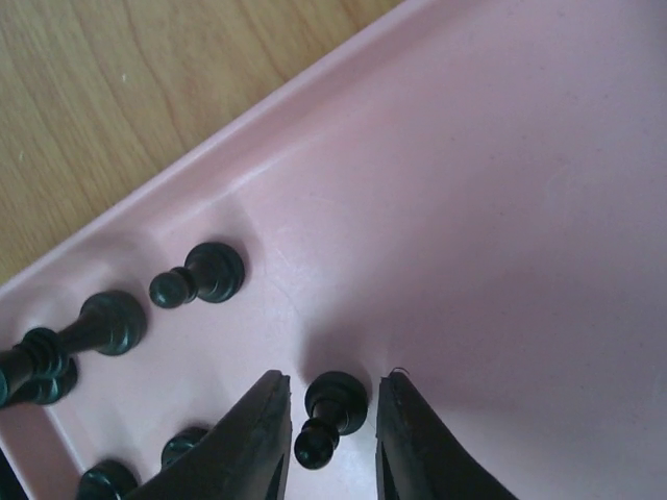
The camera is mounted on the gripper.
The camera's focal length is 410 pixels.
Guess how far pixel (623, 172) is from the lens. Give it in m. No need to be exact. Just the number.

0.08

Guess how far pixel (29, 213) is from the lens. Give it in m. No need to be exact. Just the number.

0.13

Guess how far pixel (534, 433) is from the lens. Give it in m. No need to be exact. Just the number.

0.09

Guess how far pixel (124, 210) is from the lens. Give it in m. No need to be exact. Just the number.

0.10

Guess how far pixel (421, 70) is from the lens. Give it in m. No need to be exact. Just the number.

0.08

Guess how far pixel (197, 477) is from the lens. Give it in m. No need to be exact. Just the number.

0.05

